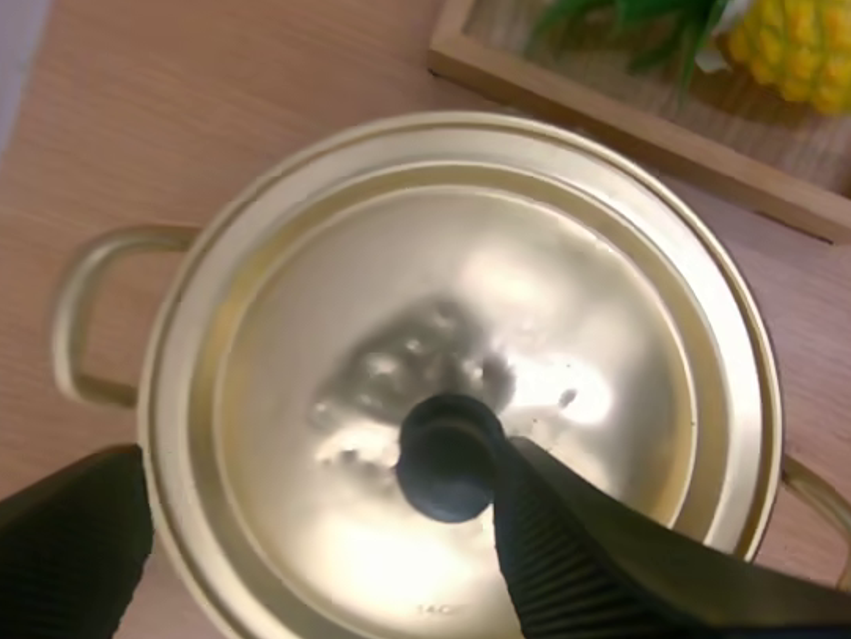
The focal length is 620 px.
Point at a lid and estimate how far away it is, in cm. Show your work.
Pixel: (571, 310)
Edge pixels: (184, 582), (709, 230)
Size in the image = sqrt((709 - 184)^2 + (582 - 230)^2) = 632 px
Actual size: about 16.7 cm
Depth = focal length * actual size / size in the image = 620 * 16.7 / 632 = 16.4 cm
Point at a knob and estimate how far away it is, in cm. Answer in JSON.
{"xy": [444, 458], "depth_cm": 13.6}
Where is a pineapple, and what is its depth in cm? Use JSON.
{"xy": [820, 27], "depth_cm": 15.9}
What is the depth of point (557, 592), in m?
0.09
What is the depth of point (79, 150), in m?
0.24
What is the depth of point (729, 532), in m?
0.16
